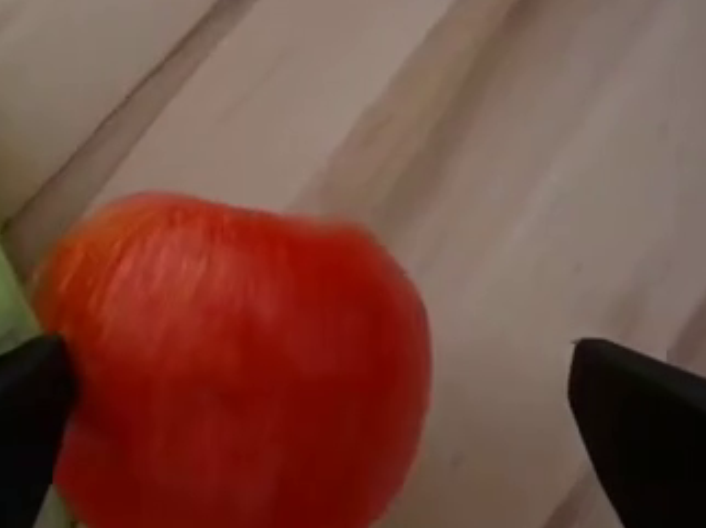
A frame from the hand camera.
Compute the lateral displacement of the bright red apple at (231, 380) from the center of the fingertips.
0.015 metres left
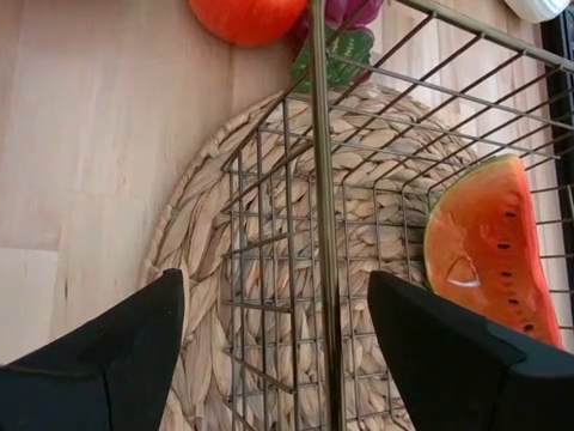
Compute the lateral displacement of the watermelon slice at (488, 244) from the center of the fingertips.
0.145 metres right
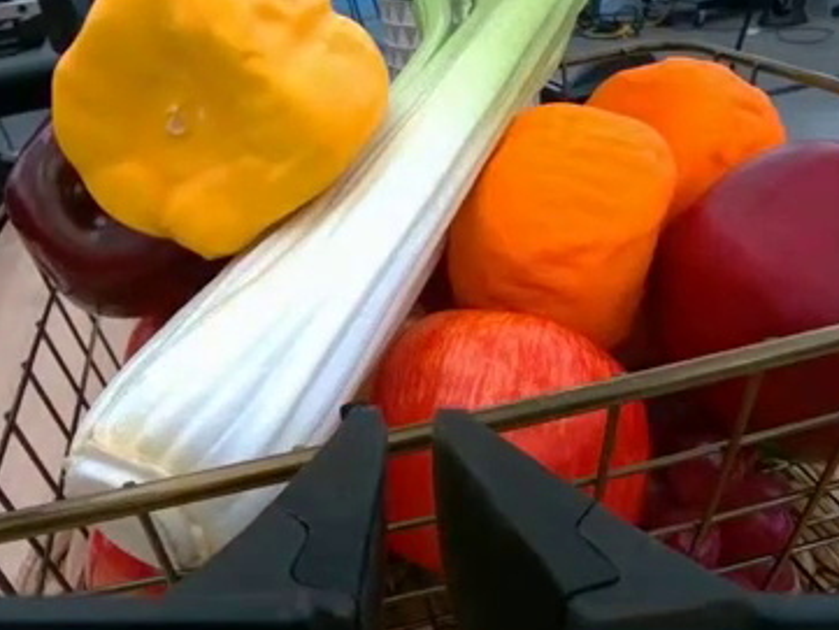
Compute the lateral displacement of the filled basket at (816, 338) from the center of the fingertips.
0.073 metres right
